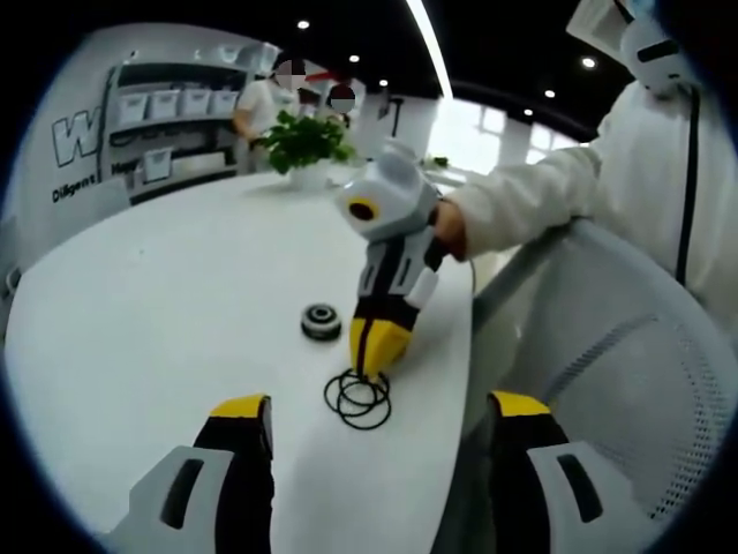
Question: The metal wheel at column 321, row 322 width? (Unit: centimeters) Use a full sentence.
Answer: A gripper closing on the metal wheel at column 321, row 322 needs an opening of about 4.0 centimeters.

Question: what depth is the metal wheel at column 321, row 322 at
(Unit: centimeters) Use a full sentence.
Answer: Looking through the camera, the metal wheel at column 321, row 322 is about 24.1 centimeters away.

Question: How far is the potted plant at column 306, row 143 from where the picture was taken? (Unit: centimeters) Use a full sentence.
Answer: The potted plant at column 306, row 143 appears at a camera distance of 70.9 centimeters.

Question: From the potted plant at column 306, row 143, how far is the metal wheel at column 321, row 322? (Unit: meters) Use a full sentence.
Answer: The potted plant at column 306, row 143 and the metal wheel at column 321, row 322 are 0.716 meters apart.

